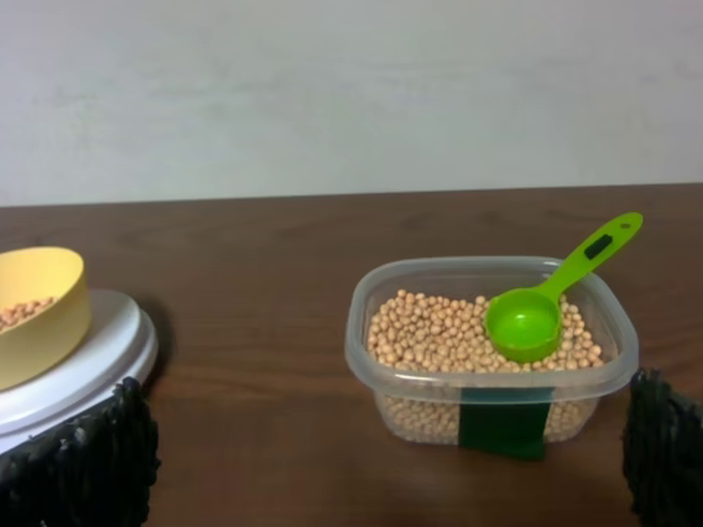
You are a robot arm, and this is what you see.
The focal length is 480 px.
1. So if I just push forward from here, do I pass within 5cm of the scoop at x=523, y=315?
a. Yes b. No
b.
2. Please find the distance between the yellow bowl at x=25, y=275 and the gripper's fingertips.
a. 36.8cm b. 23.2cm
a.
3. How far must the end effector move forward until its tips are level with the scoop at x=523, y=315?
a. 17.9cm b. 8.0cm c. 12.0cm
a.
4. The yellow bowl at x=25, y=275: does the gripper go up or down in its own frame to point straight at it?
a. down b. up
a.
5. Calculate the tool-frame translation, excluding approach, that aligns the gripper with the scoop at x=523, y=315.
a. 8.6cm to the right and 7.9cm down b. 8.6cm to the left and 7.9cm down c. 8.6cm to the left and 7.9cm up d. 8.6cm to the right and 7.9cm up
a.
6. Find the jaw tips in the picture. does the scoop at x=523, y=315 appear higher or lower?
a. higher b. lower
a.
